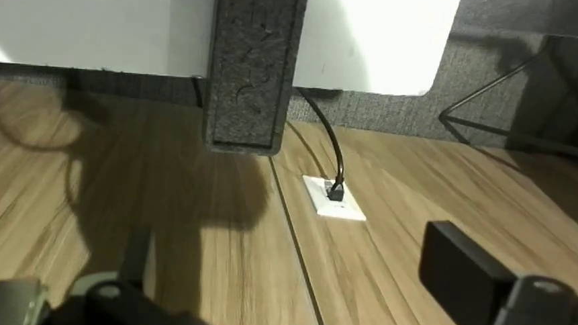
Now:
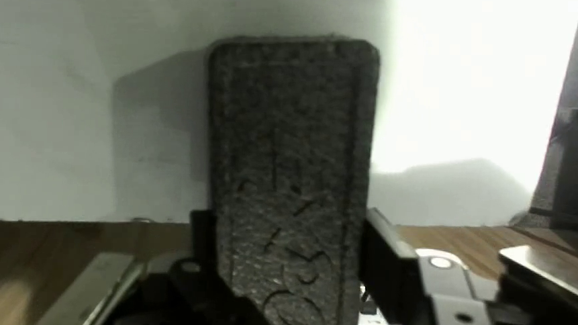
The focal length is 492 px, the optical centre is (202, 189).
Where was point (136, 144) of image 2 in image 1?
[199, 26]
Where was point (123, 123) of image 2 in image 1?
[192, 12]
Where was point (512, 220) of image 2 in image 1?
[417, 89]
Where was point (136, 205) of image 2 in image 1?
[195, 65]
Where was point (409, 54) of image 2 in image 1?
out of view
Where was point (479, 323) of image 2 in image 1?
on the gripper
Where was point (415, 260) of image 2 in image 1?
on the gripper
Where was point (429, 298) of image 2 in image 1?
on the gripper
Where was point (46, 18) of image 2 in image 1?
out of view
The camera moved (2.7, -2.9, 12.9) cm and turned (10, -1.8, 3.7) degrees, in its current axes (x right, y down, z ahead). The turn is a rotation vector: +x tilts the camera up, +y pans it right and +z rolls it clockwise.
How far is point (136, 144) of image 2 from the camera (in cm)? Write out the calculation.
In image 1: (199, 26)
Lens distortion: small
Corrected for the turn = (199, 26) rotated by (-10, 1.8, -3.7) degrees = (207, 117)
Disparity in x = 207 − 136 = 71 px
Pixels from centre = 207 − 202 = 5 px
Depth = (focal length × move right − pixels from centre × move ahead) ÷ disparity = (492 × 2.7 − 5 × 12.9) ÷ 71 = (1328.4 − 64.5) ÷ 71 = 1263.9 ÷ 71 = 17.8 cm
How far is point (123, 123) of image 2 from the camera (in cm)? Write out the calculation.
In image 1: (192, 12)
Lens distortion: small
Corrected for the turn = (192, 12) rotated by (-10, 1.8, -3.7) degrees = (199, 105)
Disparity in x = 199 − 123 = 76 px
Pixels from centre = 199 − 202 = -3 px
Depth = (focal length × move right − pixels from centre × move ahead) ÷ disparity = (492 × 2.7 − (-3) × 12.9) ÷ 76 = (1328.4 − (-38.7)) ÷ 76 = 1367.1 ÷ 76 = 18.0 cm
